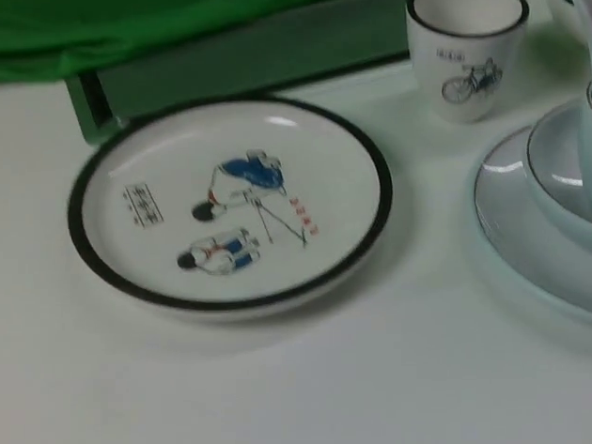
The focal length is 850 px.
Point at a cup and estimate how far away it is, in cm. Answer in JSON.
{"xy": [468, 12], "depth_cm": 55.8}
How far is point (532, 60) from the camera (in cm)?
63.5
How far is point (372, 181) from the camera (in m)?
0.504
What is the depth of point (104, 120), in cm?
58.0
